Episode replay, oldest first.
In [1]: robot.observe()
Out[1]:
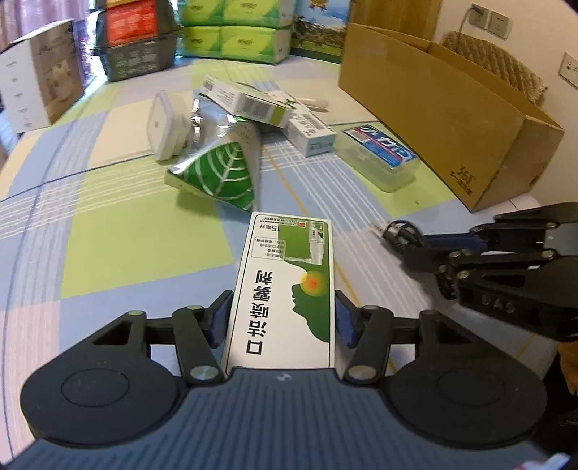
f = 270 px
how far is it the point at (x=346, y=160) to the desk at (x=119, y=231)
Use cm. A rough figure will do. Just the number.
24
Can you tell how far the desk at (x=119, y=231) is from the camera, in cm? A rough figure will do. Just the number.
20
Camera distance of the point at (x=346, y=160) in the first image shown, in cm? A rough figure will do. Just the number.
28
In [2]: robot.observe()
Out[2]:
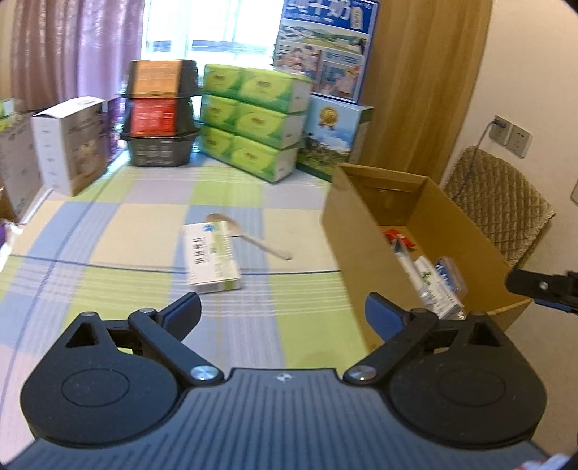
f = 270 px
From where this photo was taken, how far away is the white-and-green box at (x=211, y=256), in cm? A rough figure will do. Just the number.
37
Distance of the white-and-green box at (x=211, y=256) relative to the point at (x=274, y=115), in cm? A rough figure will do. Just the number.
33
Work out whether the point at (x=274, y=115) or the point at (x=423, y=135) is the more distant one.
point at (x=423, y=135)
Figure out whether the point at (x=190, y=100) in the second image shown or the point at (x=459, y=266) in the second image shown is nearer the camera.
point at (x=459, y=266) in the second image shown
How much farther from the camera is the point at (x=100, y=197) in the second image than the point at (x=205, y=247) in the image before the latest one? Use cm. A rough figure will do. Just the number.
27
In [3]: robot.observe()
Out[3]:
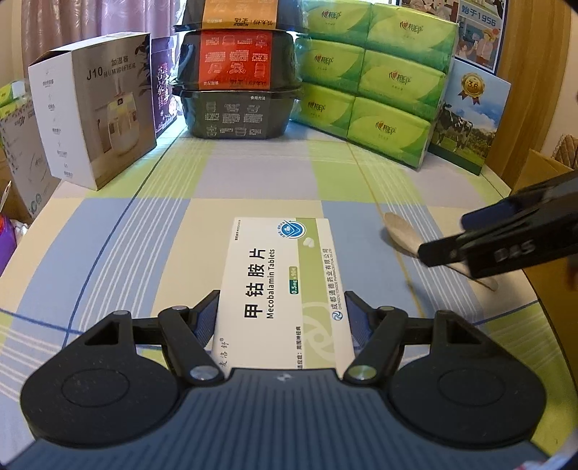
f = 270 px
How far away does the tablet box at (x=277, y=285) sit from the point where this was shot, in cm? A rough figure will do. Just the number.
15
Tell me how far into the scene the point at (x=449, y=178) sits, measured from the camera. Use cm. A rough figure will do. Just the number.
39
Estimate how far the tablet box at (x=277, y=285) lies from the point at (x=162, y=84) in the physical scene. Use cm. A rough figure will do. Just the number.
38
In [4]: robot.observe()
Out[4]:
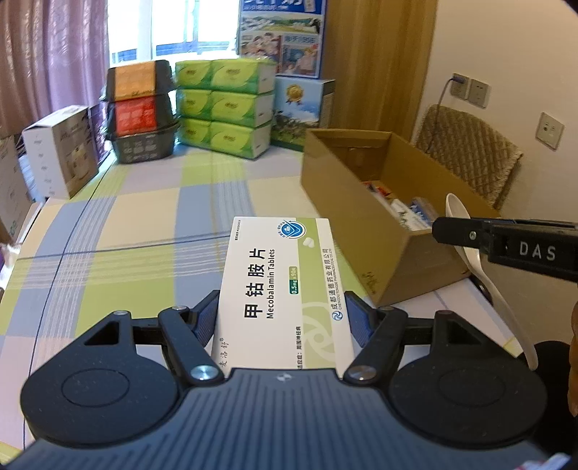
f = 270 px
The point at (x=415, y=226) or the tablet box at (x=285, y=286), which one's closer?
tablet box at (x=285, y=286)
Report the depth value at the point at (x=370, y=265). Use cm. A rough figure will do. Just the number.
34
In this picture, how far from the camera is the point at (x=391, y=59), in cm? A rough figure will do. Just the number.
76
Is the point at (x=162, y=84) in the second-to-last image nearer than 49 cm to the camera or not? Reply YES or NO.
YES
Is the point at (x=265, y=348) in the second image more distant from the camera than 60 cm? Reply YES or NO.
NO
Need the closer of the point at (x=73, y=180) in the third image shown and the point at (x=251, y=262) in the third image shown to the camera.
point at (x=251, y=262) in the third image shown
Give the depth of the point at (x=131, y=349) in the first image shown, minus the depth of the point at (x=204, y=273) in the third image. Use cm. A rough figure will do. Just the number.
-15
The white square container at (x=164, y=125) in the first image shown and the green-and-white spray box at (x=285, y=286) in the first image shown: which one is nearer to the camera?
green-and-white spray box
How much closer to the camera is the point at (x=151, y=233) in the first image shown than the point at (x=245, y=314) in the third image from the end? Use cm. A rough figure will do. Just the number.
13
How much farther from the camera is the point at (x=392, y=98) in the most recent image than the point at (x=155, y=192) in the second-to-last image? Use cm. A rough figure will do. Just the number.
58
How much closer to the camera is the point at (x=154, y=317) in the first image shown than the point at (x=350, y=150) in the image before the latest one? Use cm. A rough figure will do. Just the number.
26
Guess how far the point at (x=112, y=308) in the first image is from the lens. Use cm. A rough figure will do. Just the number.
16
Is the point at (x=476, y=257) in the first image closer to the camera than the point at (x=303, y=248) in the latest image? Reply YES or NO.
YES
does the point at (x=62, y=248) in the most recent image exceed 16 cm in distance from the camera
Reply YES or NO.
YES
